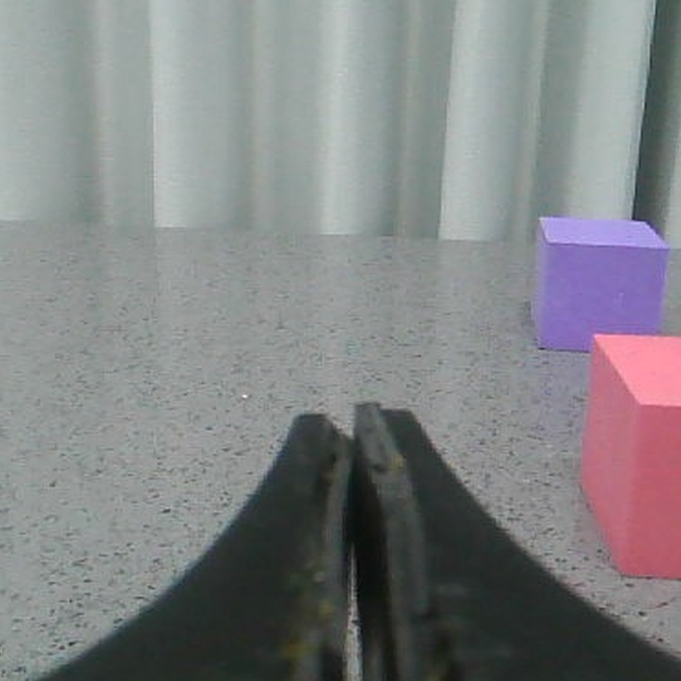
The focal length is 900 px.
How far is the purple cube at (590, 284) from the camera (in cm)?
45.7
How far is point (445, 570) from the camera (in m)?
0.078
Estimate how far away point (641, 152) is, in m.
0.713
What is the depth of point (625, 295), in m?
0.470
